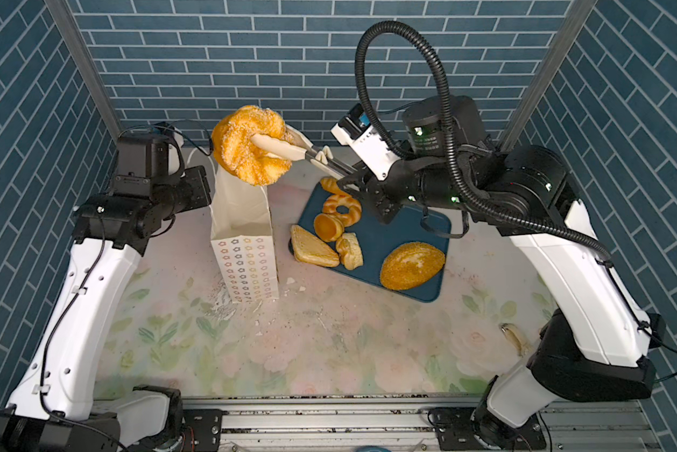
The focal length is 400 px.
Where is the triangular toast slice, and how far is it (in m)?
(307, 248), 0.948 m
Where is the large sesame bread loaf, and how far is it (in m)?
(407, 265), 0.920 m
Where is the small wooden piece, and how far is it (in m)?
(508, 329), 0.861 m
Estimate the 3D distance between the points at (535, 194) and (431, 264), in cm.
61.0
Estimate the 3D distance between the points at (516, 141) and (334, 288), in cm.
76.1
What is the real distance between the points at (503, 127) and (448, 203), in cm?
94.6
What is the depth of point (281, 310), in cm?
91.3
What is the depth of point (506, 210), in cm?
36.7
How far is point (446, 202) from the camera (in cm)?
43.5
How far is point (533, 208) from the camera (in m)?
0.36
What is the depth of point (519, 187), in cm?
35.9
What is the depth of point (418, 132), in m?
0.41
